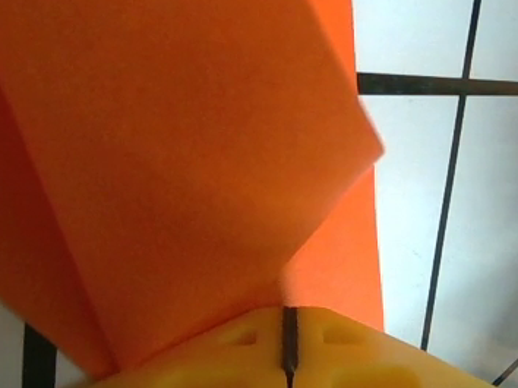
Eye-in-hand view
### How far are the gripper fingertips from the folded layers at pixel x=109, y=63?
5.6 cm

